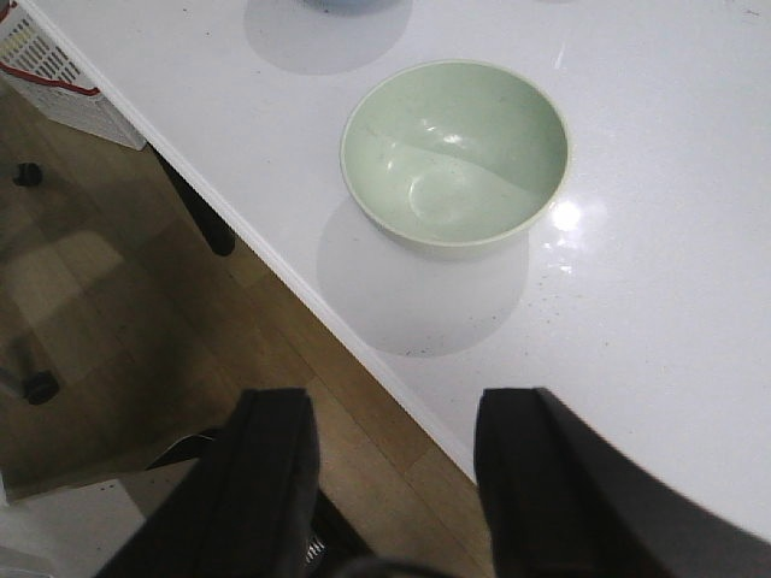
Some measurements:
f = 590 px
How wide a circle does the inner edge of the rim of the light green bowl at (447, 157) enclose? 12.2 centimeters
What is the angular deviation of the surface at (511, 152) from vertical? 34°
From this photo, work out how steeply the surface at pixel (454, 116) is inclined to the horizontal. 60°
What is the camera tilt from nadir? 24°
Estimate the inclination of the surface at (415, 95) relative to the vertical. 19°
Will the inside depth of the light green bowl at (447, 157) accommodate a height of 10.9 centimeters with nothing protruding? no
